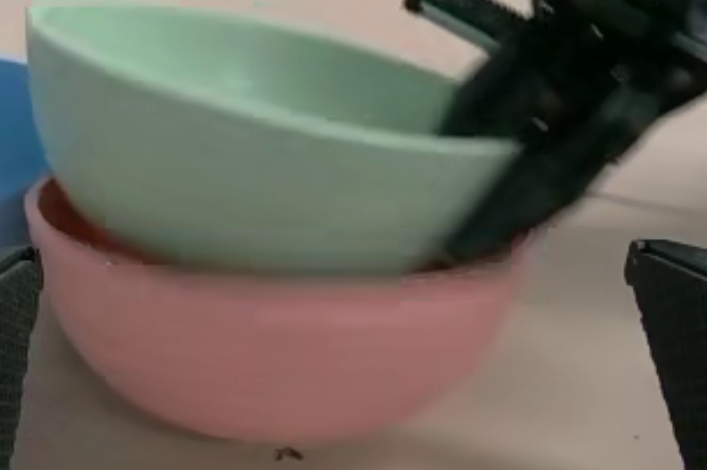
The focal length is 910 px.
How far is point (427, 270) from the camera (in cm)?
20.6
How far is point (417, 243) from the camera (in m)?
0.199
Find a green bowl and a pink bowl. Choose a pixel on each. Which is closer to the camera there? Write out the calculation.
Green bowl: at (231, 143), depth ≈ 18.0 cm
Pink bowl: at (245, 358), depth ≈ 20.2 cm
Compare the depths: 18.0 < 20.2
Answer: green bowl
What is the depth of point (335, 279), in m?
0.199
